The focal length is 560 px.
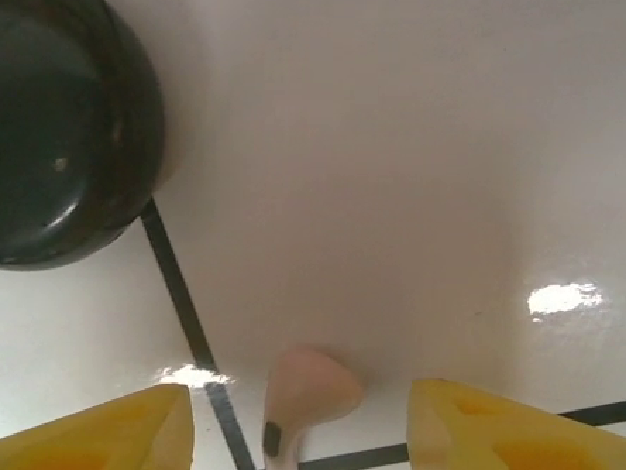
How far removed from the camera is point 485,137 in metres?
0.091

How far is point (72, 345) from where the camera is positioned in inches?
4.36

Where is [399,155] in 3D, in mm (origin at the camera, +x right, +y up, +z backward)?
(14, 13, -93)

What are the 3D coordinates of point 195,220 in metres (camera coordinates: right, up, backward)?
(-0.021, 0.003, -0.100)

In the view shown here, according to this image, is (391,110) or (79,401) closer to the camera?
(391,110)

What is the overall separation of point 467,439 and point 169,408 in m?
0.042

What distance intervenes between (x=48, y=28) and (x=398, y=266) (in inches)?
2.64

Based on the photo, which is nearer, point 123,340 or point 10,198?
point 10,198

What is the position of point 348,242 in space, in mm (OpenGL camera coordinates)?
(6, -1, -98)

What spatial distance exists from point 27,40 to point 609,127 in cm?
8.9

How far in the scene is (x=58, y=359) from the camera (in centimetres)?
11.2

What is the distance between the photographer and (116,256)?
0.342 feet

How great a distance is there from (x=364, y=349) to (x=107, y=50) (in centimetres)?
6.7

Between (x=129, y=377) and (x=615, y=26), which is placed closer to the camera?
(x=615, y=26)

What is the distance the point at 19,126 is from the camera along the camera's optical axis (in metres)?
0.080

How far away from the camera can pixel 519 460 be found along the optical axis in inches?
2.90

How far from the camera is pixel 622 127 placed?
8.8 centimetres

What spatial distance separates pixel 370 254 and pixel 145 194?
39mm

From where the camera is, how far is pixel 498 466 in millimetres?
66

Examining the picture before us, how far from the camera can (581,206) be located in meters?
0.092

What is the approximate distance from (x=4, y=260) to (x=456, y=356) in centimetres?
7.8
